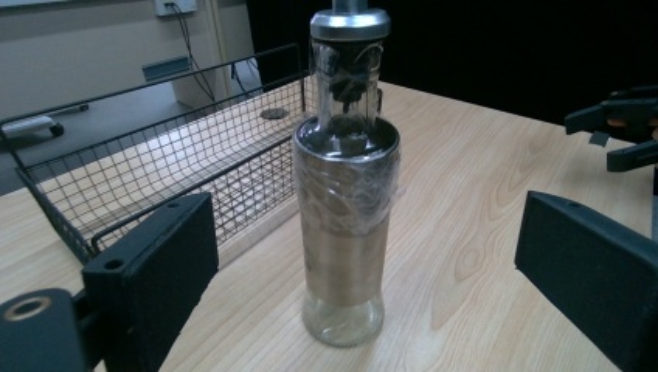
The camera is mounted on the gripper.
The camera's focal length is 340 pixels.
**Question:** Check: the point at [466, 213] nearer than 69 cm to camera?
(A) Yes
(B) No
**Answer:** A

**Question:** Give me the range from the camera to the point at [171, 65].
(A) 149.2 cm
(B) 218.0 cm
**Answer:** A

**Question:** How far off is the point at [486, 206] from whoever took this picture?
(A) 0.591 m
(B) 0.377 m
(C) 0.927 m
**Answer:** B

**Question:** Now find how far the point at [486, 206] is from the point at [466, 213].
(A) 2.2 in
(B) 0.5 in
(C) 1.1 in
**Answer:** C

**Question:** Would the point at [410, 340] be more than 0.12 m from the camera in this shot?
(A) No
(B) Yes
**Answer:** B

